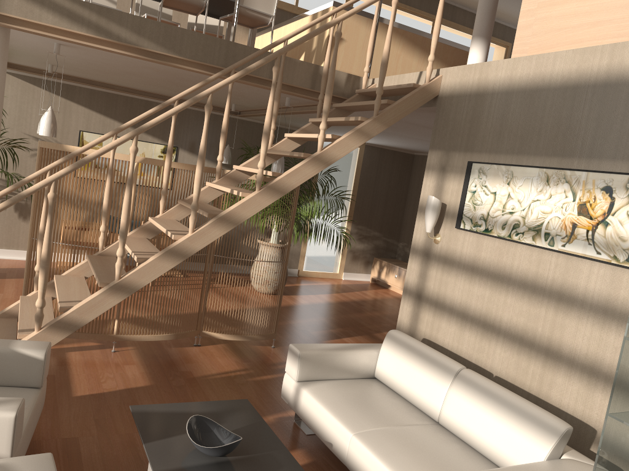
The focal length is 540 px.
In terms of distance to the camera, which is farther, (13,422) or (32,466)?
(13,422)

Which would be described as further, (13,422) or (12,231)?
(12,231)

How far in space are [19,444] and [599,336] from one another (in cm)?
289

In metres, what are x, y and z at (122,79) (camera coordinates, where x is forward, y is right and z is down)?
(6.53, -2.30, -1.87)

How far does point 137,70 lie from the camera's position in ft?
18.3

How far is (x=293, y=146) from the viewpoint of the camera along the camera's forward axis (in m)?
4.79

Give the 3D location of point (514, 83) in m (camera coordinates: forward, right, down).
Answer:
(3.60, 1.32, -1.00)

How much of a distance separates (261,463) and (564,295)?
6.29ft

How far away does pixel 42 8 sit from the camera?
12.7 feet

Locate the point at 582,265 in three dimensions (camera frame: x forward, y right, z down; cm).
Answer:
(305, 150, 17)

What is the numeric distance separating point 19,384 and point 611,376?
309cm

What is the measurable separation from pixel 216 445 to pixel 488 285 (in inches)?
79.5

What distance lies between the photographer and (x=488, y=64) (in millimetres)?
3823

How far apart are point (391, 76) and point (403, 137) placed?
2.37 meters

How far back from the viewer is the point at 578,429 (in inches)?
117

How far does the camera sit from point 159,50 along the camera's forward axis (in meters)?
4.27

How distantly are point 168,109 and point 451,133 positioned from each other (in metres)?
4.89

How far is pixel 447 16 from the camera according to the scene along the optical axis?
9635 millimetres

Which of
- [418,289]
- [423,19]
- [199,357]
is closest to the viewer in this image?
[418,289]

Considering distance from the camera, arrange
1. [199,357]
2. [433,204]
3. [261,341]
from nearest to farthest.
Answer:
[433,204], [199,357], [261,341]

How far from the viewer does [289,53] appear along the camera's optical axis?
271 inches

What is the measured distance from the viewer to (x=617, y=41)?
126 inches

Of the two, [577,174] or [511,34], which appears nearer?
[577,174]
